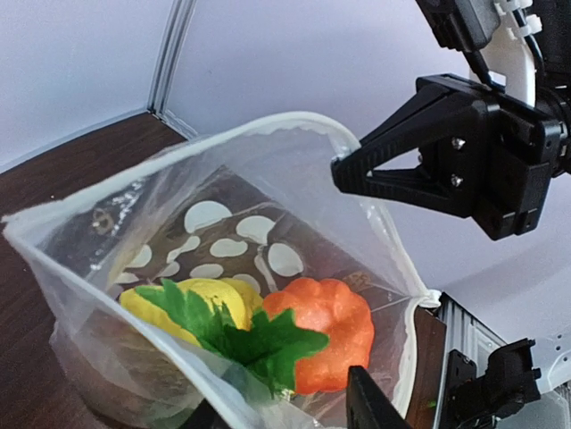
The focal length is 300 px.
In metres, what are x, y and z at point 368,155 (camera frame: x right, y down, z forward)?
(0.036, -0.032, 0.138)

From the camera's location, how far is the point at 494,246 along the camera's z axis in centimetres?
43.7

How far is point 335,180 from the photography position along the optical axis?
14.9cm

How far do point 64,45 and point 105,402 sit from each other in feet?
1.494

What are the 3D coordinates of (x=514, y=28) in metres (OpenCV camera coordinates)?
(0.099, -0.088, 0.090)

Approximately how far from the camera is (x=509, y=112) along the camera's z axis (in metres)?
0.109

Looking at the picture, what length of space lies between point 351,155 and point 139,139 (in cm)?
44.7

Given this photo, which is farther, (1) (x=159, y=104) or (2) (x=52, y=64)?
(1) (x=159, y=104)

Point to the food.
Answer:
(326, 323)

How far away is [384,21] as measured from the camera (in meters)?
0.346

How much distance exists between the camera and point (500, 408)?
0.886 feet

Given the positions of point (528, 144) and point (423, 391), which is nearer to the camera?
point (528, 144)

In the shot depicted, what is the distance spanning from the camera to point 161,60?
0.488 m

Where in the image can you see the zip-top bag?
(232,246)

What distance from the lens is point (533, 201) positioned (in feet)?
0.375

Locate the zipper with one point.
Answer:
(295,116)

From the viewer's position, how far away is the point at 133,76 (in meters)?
0.461

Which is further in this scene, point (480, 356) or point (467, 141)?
point (480, 356)

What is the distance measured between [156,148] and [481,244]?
0.578 metres

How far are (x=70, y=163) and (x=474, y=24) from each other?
1.612 feet
